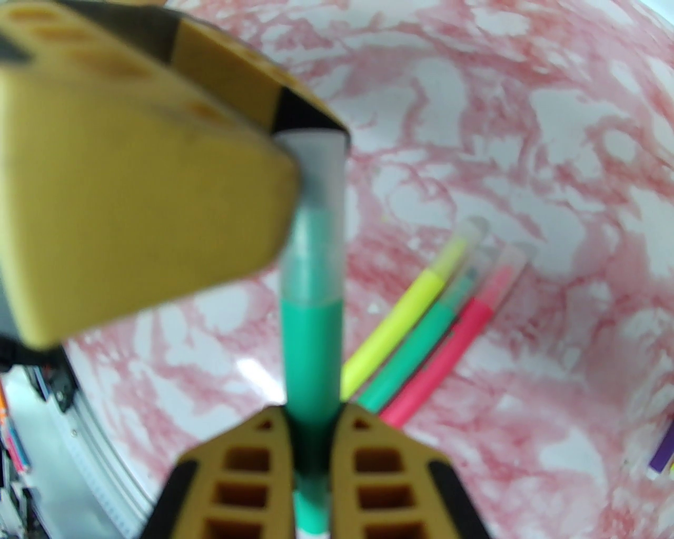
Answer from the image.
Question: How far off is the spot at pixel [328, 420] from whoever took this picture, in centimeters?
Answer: 8.0

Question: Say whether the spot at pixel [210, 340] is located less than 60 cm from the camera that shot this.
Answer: Yes.

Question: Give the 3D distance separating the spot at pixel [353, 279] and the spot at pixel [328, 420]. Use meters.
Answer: 0.137

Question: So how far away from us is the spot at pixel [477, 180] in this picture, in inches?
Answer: 7.6

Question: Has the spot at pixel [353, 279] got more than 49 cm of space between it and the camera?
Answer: No.

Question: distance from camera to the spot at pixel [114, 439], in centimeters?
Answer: 28.0

